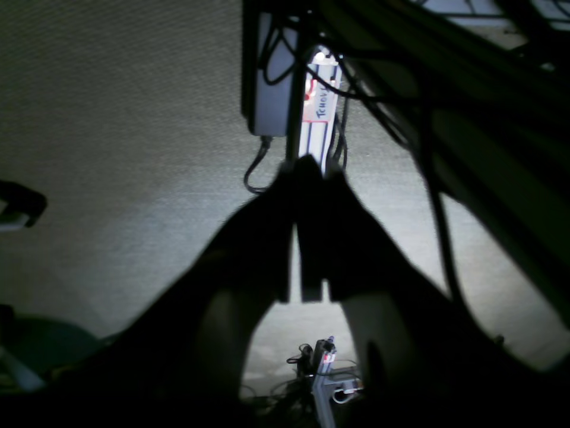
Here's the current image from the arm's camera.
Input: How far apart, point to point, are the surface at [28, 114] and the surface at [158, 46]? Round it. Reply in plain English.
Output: I'd say 11 inches.
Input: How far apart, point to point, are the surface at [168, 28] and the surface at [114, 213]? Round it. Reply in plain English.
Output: I'd say 17 inches.
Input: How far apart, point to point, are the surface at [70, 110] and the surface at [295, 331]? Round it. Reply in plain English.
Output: I'd say 42 inches.
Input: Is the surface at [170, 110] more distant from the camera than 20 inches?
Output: yes
